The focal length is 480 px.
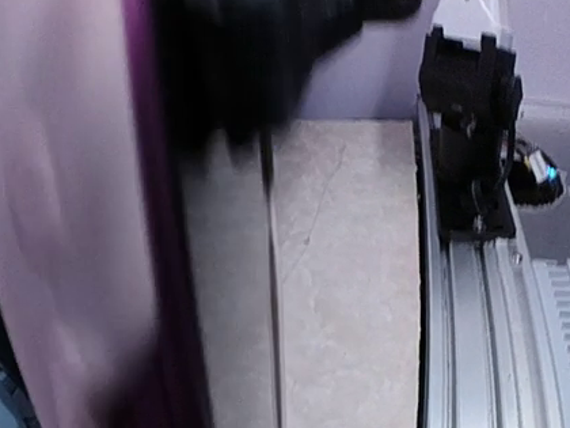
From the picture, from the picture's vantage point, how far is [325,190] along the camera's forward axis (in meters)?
0.481

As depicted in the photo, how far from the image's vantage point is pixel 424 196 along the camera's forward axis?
461 millimetres

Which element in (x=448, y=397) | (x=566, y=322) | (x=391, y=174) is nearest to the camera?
(x=448, y=397)

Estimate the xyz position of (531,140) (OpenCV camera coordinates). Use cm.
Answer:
(29.3, -8.9, 51.7)

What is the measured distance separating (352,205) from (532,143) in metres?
0.248

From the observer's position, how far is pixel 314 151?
550 millimetres

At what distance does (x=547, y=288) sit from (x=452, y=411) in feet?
0.448

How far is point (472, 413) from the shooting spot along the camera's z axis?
265 mm

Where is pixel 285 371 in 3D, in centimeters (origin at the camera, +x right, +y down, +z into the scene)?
(0.1, 10.6, 31.2)

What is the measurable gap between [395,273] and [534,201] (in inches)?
6.79

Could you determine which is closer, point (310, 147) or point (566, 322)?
point (566, 322)

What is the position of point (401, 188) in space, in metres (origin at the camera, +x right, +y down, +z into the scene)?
(0.116, -0.026, 0.472)

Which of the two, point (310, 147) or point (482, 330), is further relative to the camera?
point (310, 147)

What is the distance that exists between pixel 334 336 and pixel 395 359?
0.155ft

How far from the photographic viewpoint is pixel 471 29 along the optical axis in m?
0.356

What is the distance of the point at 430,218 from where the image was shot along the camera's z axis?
0.427 m

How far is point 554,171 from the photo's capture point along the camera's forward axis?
0.454m

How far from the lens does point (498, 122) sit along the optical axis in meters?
0.384

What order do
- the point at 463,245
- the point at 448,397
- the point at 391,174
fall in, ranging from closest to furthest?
the point at 448,397 → the point at 463,245 → the point at 391,174

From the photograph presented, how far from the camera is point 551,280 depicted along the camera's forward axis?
34.2 cm

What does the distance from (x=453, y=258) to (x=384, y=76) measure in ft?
1.136

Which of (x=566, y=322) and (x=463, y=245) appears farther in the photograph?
(x=463, y=245)
